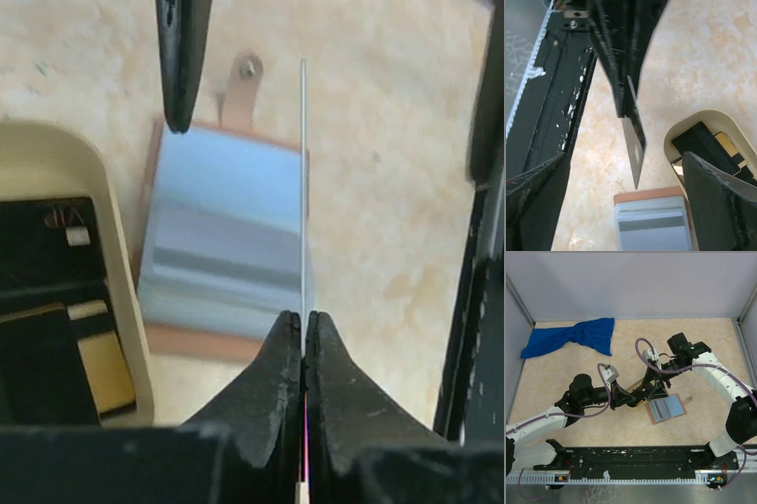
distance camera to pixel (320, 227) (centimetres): 38.7
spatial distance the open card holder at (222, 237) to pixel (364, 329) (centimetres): 10.5
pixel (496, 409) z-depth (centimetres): 35.9
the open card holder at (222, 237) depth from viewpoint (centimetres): 33.7
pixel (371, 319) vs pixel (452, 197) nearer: pixel (371, 319)
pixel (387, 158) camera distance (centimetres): 43.8
